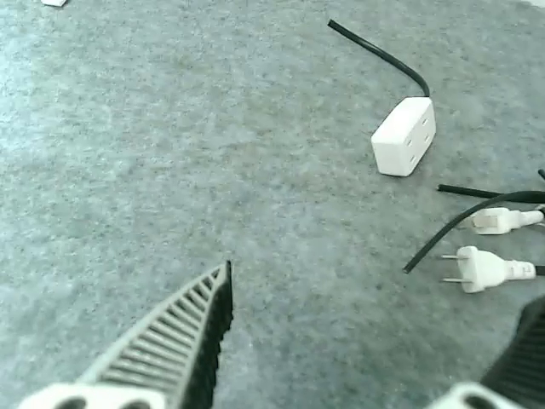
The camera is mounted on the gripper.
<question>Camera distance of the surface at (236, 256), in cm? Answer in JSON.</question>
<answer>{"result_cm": 19.2}</answer>
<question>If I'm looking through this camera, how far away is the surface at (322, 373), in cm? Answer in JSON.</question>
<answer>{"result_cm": 17.5}</answer>
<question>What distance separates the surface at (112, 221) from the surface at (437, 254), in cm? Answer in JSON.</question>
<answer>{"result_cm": 16.6}</answer>
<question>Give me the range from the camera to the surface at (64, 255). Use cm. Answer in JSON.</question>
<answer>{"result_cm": 18.6}</answer>
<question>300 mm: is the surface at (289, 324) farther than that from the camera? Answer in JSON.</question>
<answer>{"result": false}</answer>
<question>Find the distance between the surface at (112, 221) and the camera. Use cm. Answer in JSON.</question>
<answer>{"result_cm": 19.5}</answer>
